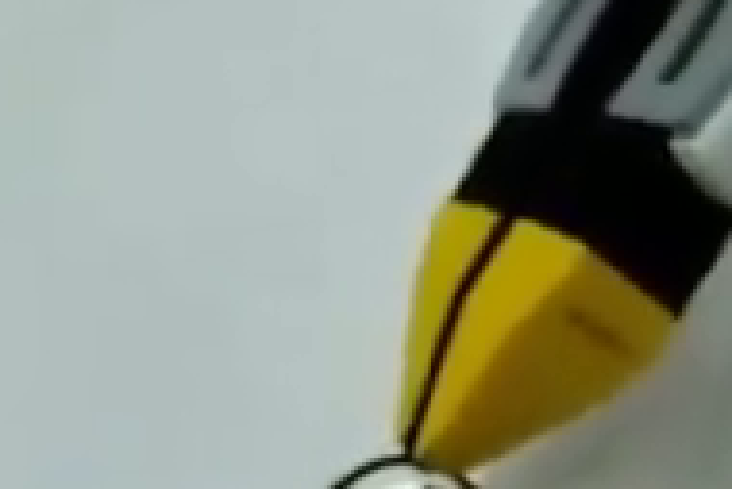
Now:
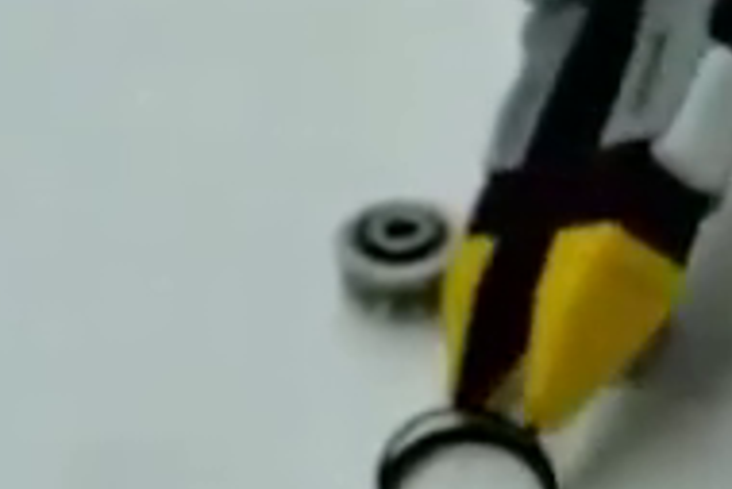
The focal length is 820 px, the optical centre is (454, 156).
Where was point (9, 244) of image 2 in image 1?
out of view
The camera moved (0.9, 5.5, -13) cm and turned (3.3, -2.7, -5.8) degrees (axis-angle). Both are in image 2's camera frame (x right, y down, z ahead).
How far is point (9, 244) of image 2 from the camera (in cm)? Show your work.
In image 1: out of view, so can't triangulate
Estimated depth: about 28.8 cm
